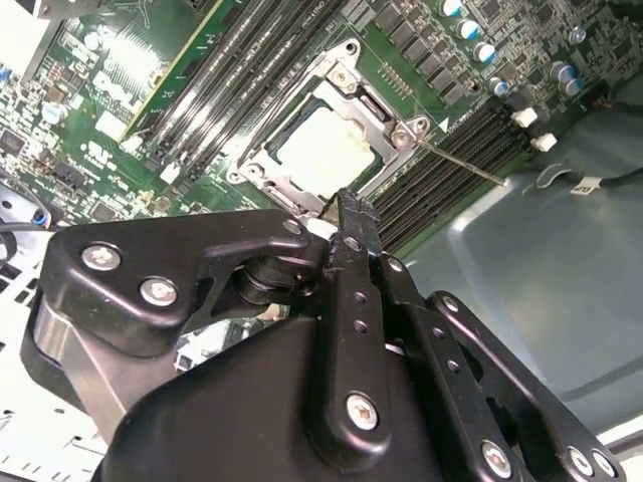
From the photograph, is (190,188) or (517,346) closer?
(517,346)

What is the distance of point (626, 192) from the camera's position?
0.179m

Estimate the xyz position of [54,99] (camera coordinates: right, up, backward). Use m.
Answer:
(-0.135, 0.071, -0.200)

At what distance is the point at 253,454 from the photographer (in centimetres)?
5.6

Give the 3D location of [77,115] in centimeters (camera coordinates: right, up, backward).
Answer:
(-12.8, 6.5, -20.9)

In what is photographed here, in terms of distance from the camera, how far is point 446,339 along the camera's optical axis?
0.092m

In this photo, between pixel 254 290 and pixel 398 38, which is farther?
pixel 398 38

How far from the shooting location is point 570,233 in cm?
19.0

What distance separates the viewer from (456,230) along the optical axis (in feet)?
0.819

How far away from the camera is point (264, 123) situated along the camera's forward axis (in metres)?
0.212

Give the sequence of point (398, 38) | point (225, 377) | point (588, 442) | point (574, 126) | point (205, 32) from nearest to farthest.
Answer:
1. point (225, 377)
2. point (588, 442)
3. point (205, 32)
4. point (398, 38)
5. point (574, 126)

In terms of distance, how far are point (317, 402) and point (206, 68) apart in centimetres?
18.0

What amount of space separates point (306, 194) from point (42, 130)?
0.147 meters

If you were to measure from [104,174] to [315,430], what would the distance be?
0.218m

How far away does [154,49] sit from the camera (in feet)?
0.631

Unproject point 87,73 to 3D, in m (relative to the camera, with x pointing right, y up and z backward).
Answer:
(-0.116, 0.083, -0.198)

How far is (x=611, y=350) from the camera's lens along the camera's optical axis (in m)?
0.149

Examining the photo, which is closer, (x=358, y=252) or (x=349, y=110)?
(x=358, y=252)

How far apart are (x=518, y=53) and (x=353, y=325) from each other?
0.187m

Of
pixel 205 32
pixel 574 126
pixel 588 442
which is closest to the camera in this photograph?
pixel 588 442

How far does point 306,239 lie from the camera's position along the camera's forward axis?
0.112 meters

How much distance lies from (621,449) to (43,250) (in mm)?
329
